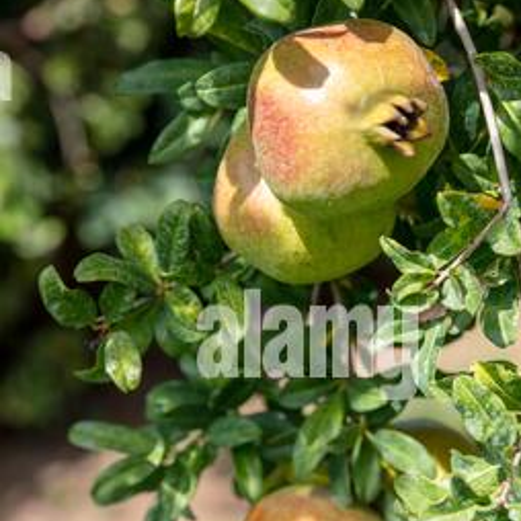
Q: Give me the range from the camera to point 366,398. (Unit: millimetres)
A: About 994 mm.
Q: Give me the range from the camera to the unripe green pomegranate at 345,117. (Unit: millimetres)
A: About 817 mm.
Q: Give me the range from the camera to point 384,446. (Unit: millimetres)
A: About 999 mm.
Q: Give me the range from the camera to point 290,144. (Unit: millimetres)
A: About 824 mm.
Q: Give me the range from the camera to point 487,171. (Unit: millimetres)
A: About 875 mm.
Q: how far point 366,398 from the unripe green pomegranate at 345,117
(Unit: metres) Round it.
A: 0.21 m or so.
